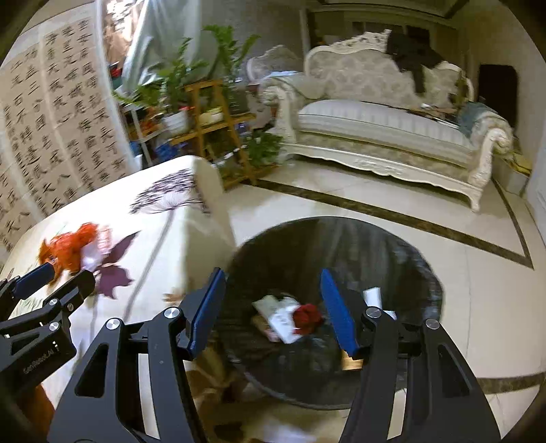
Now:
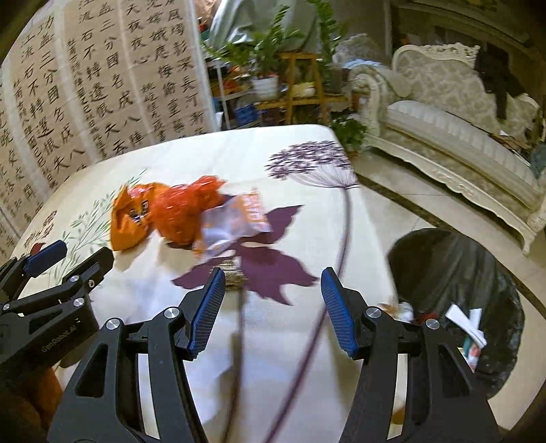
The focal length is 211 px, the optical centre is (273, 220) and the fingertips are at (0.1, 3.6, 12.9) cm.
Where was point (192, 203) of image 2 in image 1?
[76, 244]
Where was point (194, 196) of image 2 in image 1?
[77, 238]
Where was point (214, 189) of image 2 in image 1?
[91, 231]
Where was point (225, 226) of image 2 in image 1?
[92, 255]
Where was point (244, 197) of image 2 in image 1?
[100, 233]
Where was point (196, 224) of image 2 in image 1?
[79, 257]
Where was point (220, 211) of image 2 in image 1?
[90, 246]
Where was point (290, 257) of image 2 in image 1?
[122, 268]
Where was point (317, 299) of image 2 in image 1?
[129, 294]
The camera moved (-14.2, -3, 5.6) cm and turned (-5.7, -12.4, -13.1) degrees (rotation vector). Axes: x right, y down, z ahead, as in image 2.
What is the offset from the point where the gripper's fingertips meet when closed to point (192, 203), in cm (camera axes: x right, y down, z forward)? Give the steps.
In image 1: (76, 244)
Lens distortion: too large to triangulate
Depth ≈ 17.2 cm
Right of the camera ≈ -7.0 cm
Down from the camera ≈ -1.4 cm
Offset = (right, down, depth) − fingertips = (-7.0, -1.4, 17.2) − (0.1, 3.6, 12.9) = (-7.1, -5.0, 4.3) cm
Between the fingers? no
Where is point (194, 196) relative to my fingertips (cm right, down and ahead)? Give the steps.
In image 1: (77, 238)
Lens distortion: too large to triangulate
Depth ≈ 17.5 cm
Right of the camera ≈ -7.0 cm
Down from the camera ≈ -2.1 cm
Offset = (right, down, depth) − fingertips = (-7.0, -2.1, 17.5) − (0.1, 3.6, 12.9) = (-7.1, -5.7, 4.6) cm
Between the fingers? no
